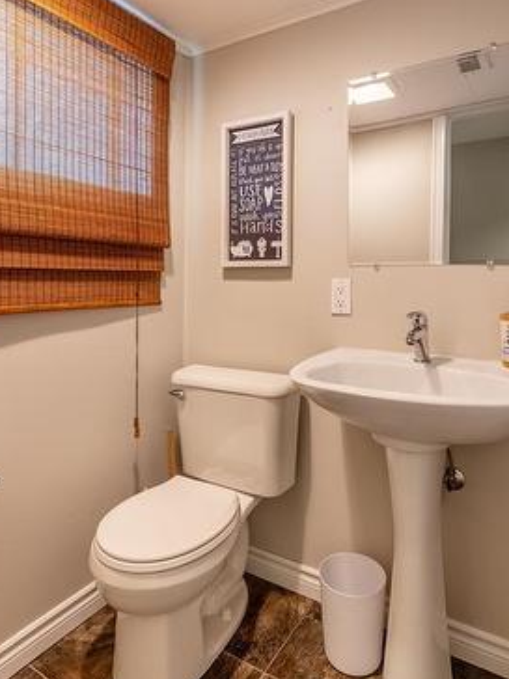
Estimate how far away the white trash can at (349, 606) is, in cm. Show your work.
Edge pixels: (352, 552), (352, 677)
True size ≈ 36.9 cm
Size in pixels = 677 - 552 = 125 px
Focal length ≈ 460 px
Distance from the camera = focal length * true size / size in pixels = 460 * 36.9 / 125 = 135.8 cm
